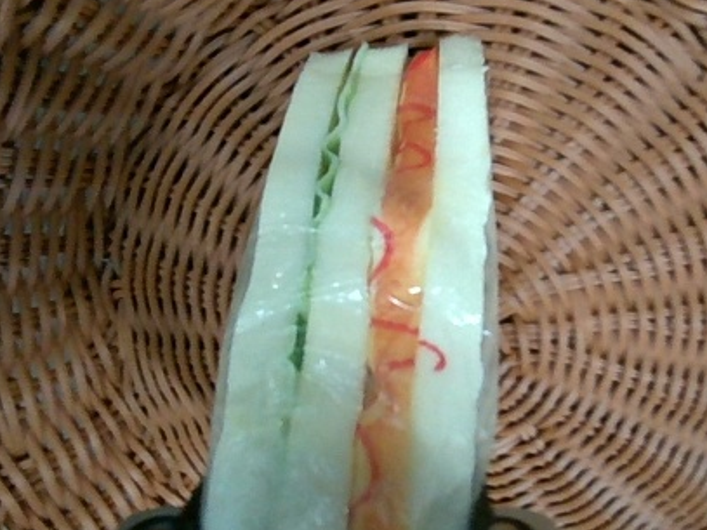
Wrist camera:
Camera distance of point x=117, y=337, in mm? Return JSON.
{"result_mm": 230}
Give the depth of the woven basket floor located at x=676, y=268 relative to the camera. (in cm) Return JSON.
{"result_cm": 18.9}
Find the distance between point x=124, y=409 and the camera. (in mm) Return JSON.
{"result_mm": 232}
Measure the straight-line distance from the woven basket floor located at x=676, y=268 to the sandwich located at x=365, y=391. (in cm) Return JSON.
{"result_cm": 11.3}
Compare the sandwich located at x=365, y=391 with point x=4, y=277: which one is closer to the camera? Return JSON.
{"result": "sandwich located at x=365, y=391"}
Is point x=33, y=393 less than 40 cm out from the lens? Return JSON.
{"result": true}
